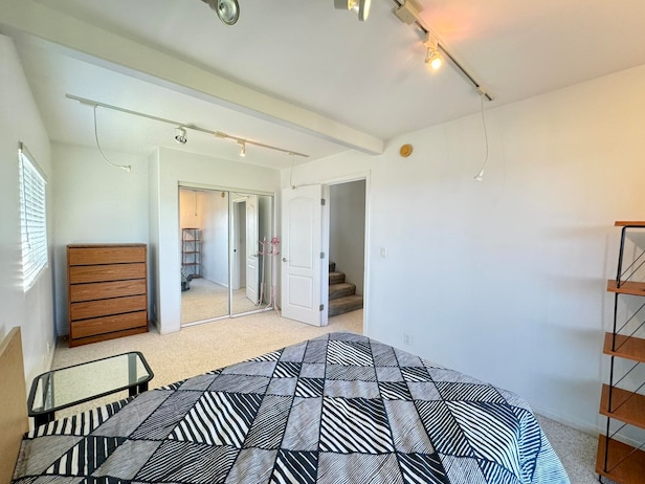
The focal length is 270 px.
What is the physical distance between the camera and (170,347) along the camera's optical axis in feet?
10.6

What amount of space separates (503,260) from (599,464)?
136cm

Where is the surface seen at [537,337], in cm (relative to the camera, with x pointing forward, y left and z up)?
(213, -167, -75)

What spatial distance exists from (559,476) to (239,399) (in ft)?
4.82

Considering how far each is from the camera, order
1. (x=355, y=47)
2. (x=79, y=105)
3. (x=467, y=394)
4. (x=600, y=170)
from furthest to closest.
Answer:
(x=79, y=105) → (x=600, y=170) → (x=355, y=47) → (x=467, y=394)

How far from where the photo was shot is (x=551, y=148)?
207 centimetres

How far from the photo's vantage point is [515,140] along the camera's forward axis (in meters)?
2.23

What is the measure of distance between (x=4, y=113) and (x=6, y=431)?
4.77ft

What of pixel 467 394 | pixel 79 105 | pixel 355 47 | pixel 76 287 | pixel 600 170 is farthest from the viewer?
pixel 76 287

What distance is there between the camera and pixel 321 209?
401 cm

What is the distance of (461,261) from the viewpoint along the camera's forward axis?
8.38 ft

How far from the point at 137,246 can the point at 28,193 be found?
168 centimetres

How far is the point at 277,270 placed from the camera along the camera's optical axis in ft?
16.1

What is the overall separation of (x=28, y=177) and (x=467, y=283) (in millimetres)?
3608

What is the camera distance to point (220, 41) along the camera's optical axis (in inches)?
61.0

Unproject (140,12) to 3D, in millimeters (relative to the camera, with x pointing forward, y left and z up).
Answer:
(1353, 887, 1120)

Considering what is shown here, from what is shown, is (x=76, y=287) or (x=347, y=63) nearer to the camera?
(x=347, y=63)

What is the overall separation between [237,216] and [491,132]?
13.1 feet

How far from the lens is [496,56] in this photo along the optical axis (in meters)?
1.66

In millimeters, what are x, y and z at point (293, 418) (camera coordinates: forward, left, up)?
(1149, 122, -746)

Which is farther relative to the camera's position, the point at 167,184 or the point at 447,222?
the point at 167,184

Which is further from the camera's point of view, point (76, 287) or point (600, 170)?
point (76, 287)

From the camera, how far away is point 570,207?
1990mm
